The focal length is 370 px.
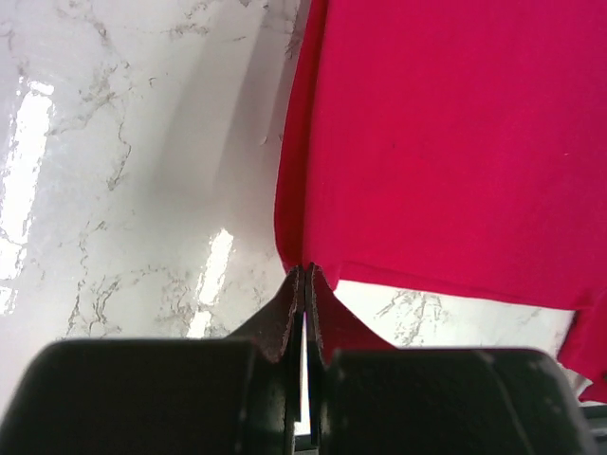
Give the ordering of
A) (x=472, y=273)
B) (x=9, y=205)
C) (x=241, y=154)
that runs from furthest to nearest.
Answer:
(x=472, y=273) → (x=241, y=154) → (x=9, y=205)

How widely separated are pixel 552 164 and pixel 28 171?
1.125ft

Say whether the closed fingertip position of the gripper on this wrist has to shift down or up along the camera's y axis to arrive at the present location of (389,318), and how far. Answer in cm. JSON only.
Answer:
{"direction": "down", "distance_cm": 4.4}

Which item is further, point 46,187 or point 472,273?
point 472,273

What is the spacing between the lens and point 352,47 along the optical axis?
19.3cm

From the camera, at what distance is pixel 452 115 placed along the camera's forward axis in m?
0.24

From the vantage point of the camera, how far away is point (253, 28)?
0.558 ft

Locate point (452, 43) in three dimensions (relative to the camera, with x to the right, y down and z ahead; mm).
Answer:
(86, -111, 220)

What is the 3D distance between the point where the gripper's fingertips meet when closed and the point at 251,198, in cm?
6.1

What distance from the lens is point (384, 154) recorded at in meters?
0.22

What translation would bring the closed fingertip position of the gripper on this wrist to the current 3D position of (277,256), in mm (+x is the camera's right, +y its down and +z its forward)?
(-16, -3, 58)

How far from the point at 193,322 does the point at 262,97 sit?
12.1cm

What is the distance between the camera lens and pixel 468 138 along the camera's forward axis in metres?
0.25

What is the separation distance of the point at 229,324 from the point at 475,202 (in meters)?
0.19

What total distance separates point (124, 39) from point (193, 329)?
13.9 centimetres

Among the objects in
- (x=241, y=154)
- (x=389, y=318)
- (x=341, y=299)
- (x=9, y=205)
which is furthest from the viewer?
(x=389, y=318)

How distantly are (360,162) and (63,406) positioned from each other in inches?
7.77

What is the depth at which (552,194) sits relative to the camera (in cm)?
30.6

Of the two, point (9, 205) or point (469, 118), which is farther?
point (469, 118)

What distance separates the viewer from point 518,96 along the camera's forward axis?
10.13 inches

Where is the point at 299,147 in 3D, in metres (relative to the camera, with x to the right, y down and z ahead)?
(-0.005, -0.042, 0.191)

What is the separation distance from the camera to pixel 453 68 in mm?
226

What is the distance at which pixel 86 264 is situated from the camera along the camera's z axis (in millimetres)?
164

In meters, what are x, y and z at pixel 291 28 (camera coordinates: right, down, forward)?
(-0.008, -0.097, 0.178)

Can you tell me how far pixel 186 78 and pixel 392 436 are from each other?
0.17 m

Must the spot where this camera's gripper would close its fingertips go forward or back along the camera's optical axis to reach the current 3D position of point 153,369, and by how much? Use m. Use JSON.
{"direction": "back", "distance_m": 0.116}
